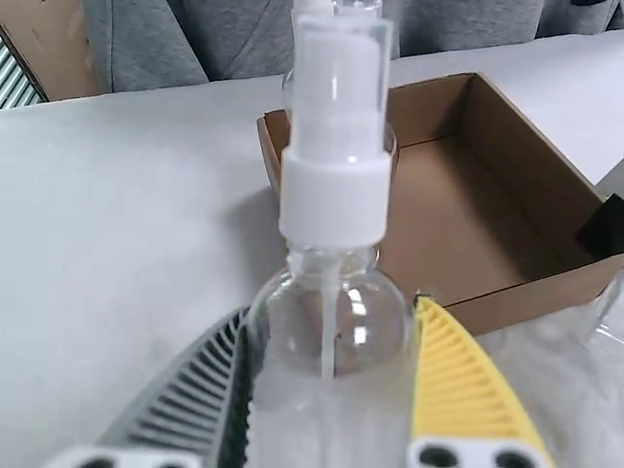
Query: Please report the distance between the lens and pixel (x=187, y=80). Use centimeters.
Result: 44.4 centimeters
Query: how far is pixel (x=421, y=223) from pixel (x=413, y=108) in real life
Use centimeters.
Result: 9.2 centimeters
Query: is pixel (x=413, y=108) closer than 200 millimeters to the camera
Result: no
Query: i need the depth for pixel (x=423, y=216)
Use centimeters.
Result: 30.7 centimeters
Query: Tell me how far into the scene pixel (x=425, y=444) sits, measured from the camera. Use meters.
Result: 0.076 meters
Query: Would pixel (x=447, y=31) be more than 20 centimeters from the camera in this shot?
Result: yes
